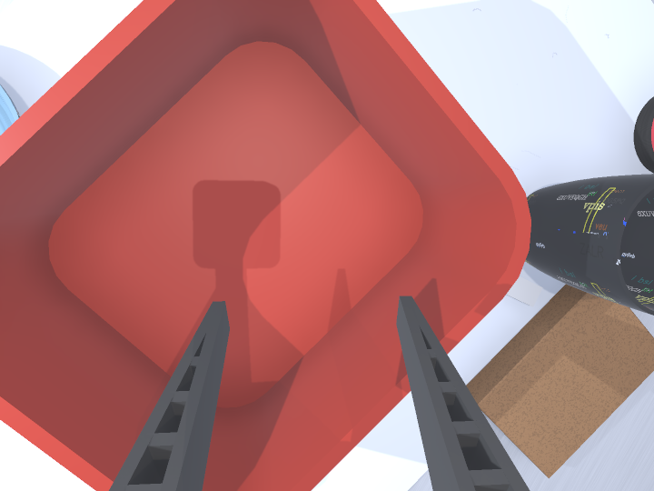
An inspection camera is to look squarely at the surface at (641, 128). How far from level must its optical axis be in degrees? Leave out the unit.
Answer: 0
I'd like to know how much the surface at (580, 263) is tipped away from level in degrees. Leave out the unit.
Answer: 89
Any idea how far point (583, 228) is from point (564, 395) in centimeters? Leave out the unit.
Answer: 14
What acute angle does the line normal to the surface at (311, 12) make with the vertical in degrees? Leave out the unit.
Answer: 90
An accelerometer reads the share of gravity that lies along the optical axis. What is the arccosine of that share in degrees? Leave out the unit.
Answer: 12
